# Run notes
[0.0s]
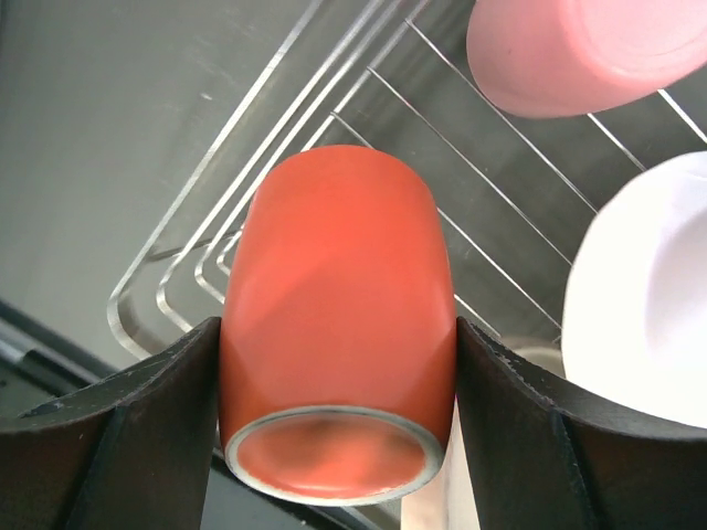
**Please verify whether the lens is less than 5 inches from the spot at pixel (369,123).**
no

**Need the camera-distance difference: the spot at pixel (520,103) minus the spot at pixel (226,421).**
3.1 inches

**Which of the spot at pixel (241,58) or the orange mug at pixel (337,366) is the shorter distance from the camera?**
the orange mug at pixel (337,366)

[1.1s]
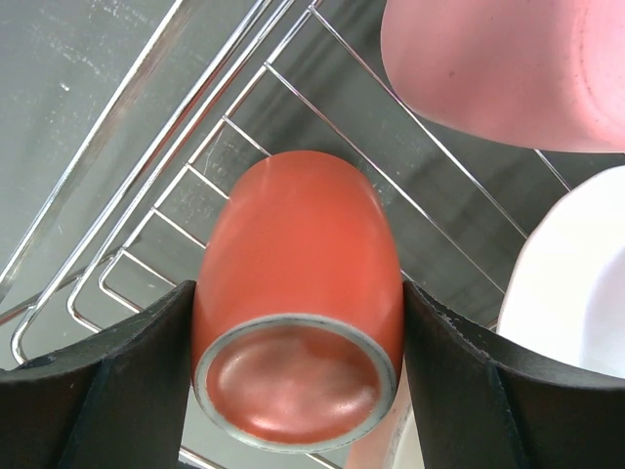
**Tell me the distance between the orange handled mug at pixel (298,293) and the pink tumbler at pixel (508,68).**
2.8 inches

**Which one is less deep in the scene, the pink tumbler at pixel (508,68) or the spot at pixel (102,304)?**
the pink tumbler at pixel (508,68)

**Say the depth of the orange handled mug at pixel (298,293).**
3.9 inches

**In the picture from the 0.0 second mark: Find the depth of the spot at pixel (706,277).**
6.7 inches

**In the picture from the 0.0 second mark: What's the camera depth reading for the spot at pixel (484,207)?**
10.7 inches

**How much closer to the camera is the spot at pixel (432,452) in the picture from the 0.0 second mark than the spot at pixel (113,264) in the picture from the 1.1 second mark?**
4.6 inches

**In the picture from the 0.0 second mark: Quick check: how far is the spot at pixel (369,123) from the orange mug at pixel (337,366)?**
7.6 inches

